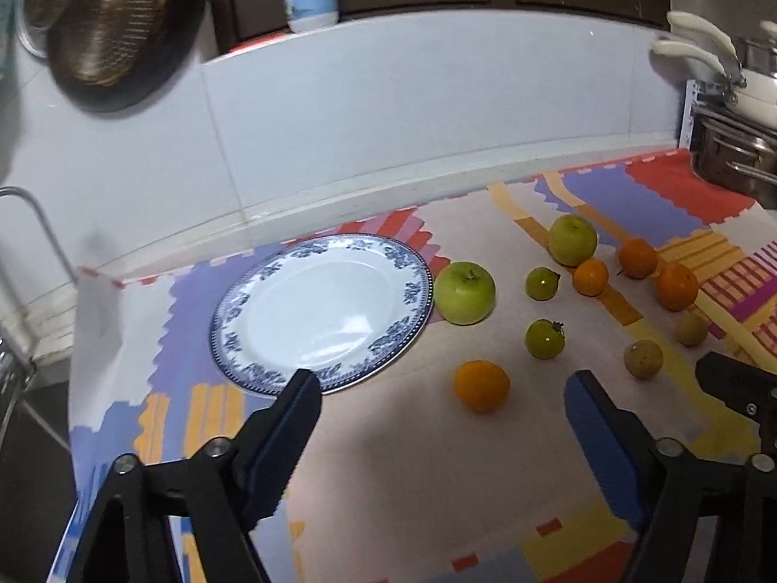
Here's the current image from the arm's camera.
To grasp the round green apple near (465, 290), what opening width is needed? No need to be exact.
5 cm

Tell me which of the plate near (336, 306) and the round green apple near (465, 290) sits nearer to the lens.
The round green apple

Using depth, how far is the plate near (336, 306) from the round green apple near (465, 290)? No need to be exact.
13 cm

